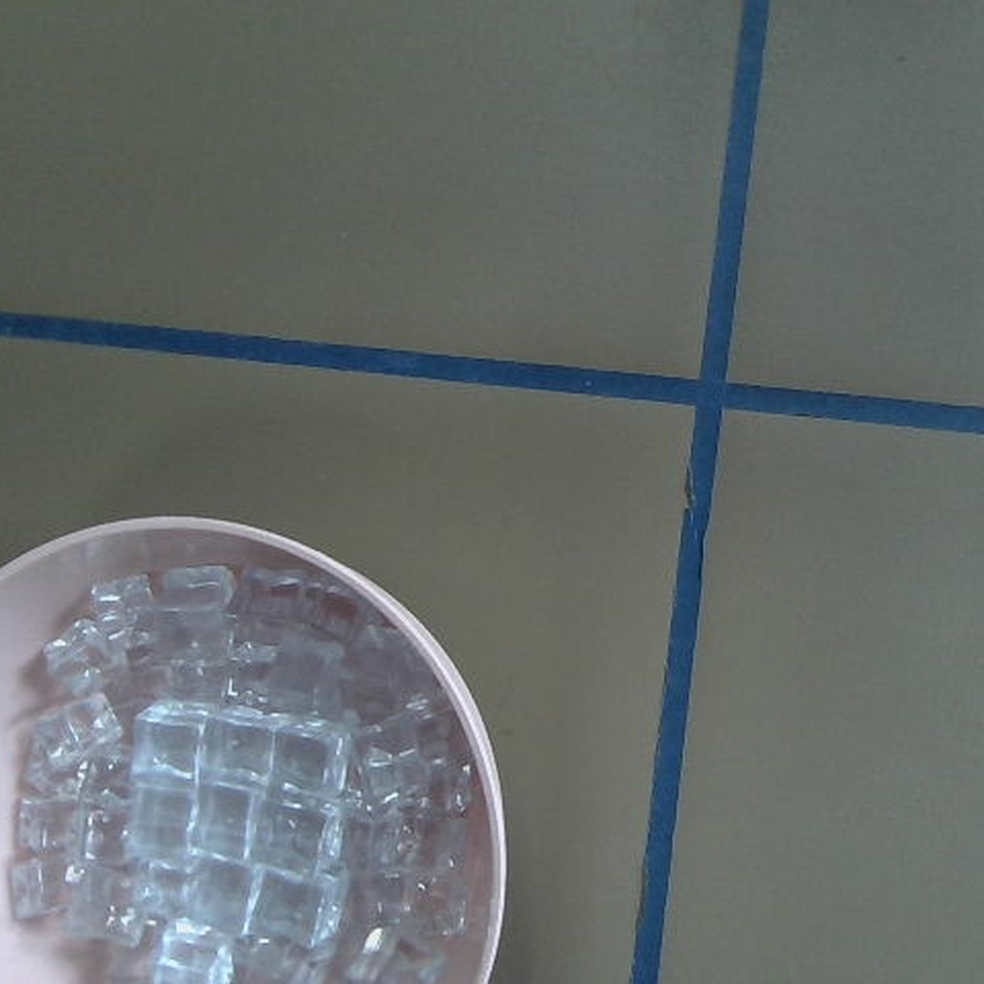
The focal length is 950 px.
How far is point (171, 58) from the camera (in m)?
0.389
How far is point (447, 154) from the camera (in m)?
0.378
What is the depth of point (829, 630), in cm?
36.1
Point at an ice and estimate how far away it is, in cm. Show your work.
Location: (37, 880)
Edges: (38, 857), (38, 915)
Apparent span = 915 − 857 = 58 px
Real span ≈ 2.0 cm
Distance = focal length × real span ÷ apparent span = 950 × 2.0 ÷ 58 = 32.8 cm
